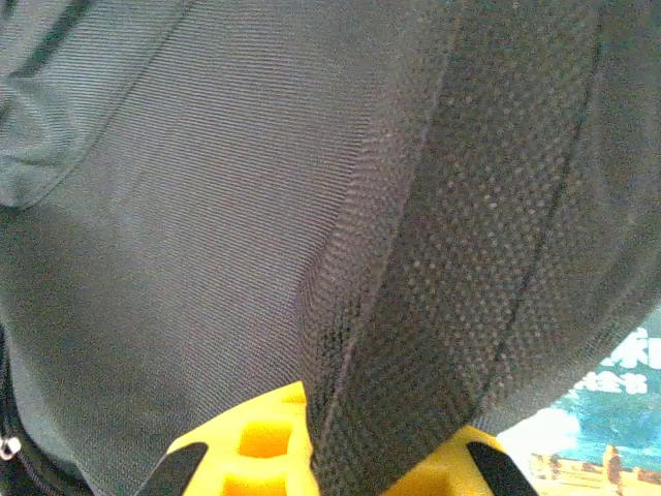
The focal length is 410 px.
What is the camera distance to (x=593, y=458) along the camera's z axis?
260mm

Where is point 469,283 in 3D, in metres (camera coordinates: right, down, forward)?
(0.020, 0.006, 0.060)

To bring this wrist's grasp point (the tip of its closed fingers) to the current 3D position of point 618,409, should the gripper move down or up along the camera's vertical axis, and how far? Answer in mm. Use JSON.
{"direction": "down", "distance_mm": 68}

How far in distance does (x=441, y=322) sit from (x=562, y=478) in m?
0.289

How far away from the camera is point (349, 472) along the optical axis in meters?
0.056

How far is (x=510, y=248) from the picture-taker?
60mm

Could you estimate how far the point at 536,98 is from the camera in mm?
60

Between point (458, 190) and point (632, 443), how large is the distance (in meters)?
0.284

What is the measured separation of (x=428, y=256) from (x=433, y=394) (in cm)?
2.1

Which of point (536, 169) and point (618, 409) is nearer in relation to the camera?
point (536, 169)

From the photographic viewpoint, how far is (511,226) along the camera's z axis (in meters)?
0.060

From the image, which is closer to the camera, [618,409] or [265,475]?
[265,475]

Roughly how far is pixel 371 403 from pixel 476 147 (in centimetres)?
4.2

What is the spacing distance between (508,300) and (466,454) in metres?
0.024

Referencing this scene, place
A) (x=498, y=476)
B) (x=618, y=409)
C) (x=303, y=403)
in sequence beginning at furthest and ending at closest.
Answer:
(x=618, y=409), (x=303, y=403), (x=498, y=476)

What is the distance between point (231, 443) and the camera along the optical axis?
6.4cm

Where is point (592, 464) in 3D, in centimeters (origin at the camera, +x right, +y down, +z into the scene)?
(16.8, 14.3, 26.0)

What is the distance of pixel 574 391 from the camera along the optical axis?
0.260m

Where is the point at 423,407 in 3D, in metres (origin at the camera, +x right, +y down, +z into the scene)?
(0.013, 0.025, 0.061)

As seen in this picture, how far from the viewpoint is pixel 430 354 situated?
0.060m

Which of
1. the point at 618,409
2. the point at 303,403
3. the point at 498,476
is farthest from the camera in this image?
the point at 618,409

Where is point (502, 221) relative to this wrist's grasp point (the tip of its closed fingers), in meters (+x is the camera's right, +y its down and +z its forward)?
(0.025, -0.039, -0.033)

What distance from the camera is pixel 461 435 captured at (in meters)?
0.065

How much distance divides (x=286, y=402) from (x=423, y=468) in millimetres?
29

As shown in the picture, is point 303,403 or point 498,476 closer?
point 498,476

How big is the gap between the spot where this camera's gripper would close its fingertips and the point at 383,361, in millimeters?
38
